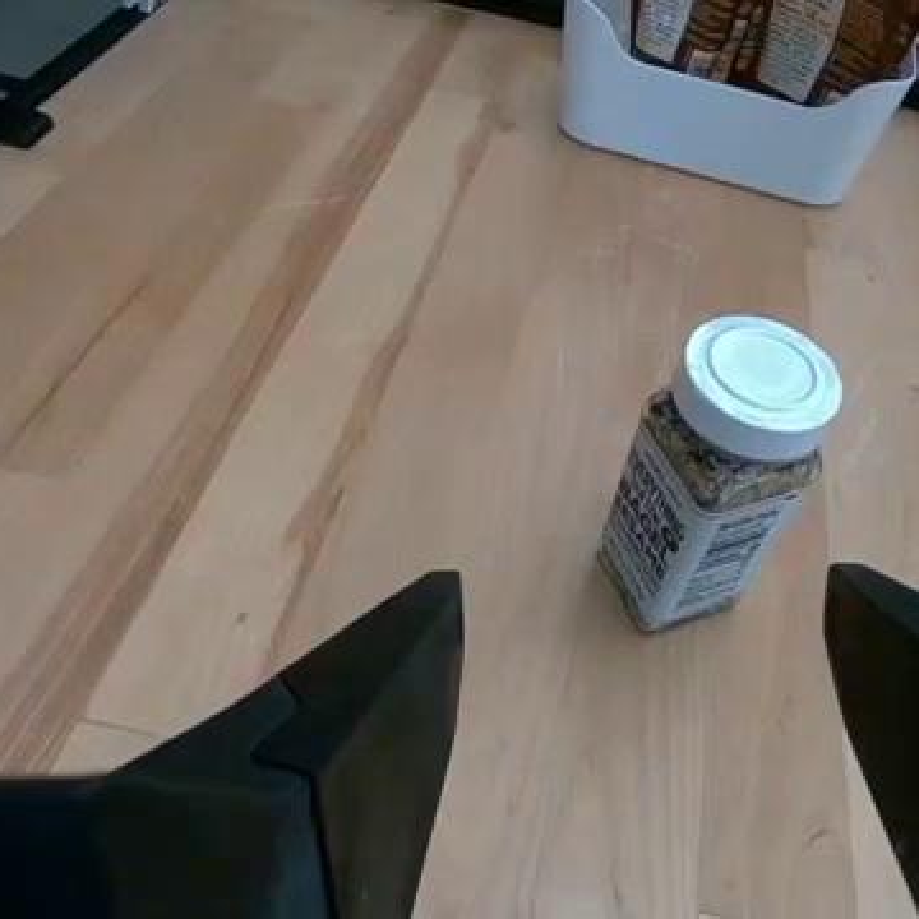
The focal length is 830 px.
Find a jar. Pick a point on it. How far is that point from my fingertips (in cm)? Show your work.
Where the fingertips would meet: pixel (638, 603), depth ≈ 10.9 cm
Jar: pixel (723, 463), depth ≈ 22.7 cm
Ahead = object depth − fingertip depth = 22.7 − 10.9 = 11.8 cm
Right of the fingertips ≈ 3.5 cm
Down from the fingertips ≈ -1.8 cm
Straight-line distance = √(ahead² + right² + down²) = √(11.8² + 3.5² + (-1.8)²) = 12.4 cm
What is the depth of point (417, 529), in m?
0.30
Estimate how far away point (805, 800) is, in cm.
25.8
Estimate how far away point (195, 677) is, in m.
0.25
